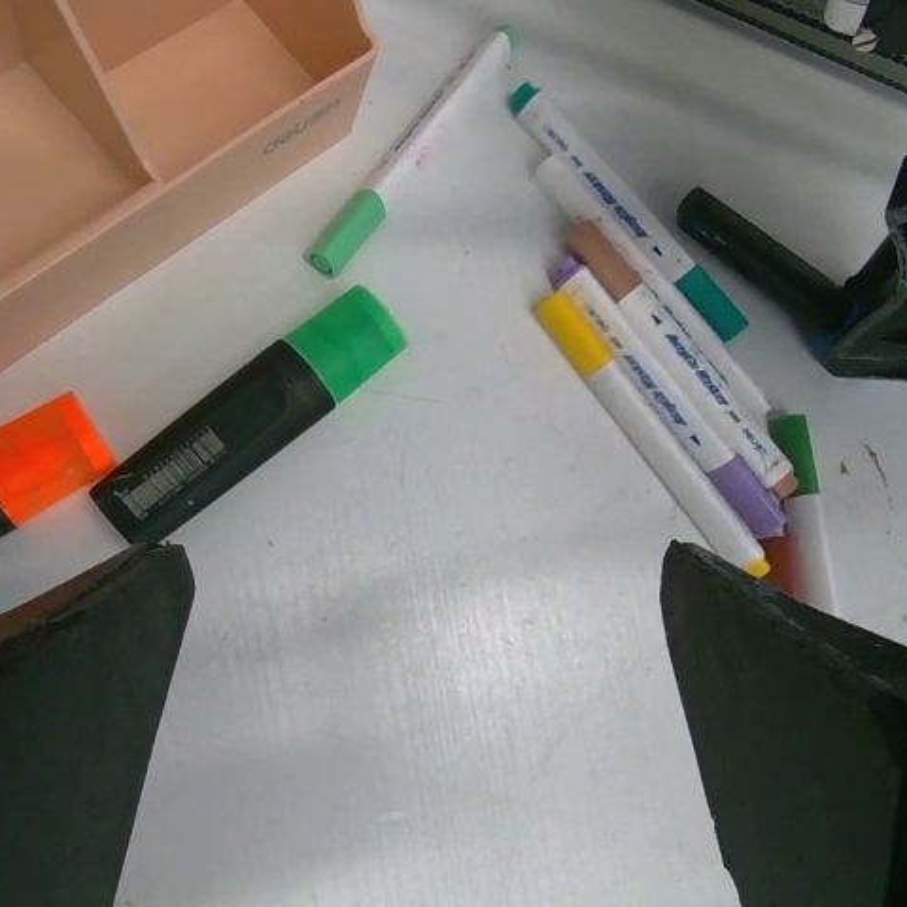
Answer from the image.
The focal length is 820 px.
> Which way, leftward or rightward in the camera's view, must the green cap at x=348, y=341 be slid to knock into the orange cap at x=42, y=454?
Leftward.
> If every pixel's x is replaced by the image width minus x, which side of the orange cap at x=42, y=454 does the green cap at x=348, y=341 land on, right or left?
Left.
